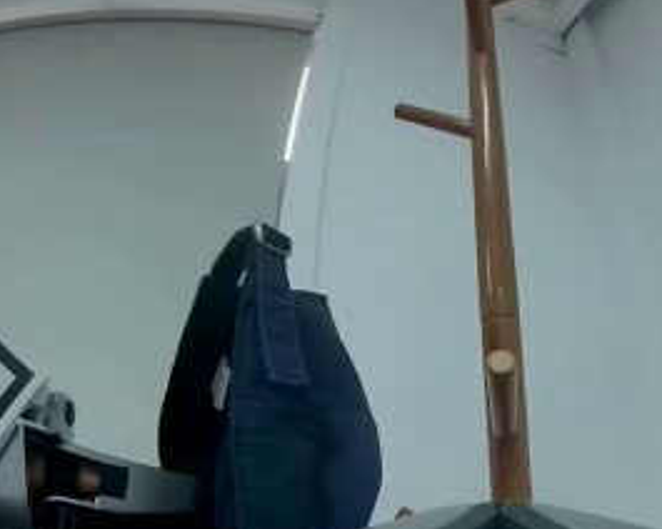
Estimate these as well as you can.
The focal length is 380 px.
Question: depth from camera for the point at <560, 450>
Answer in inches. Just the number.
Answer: 31.9

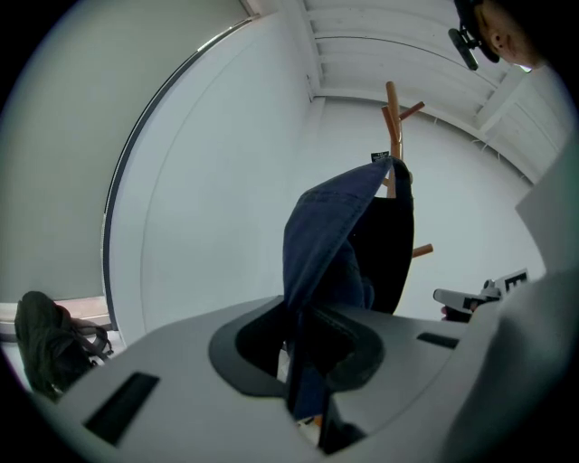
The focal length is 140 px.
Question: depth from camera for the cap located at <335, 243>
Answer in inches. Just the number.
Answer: 3.3

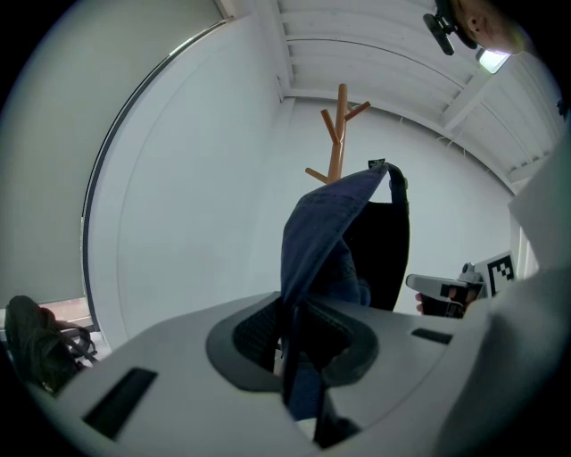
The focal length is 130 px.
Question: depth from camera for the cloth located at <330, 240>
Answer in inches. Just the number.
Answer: 3.2

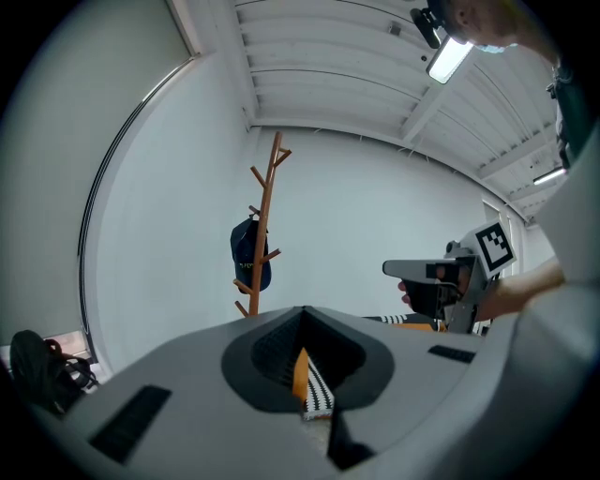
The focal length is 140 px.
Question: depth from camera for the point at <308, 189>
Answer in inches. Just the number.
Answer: 57.9

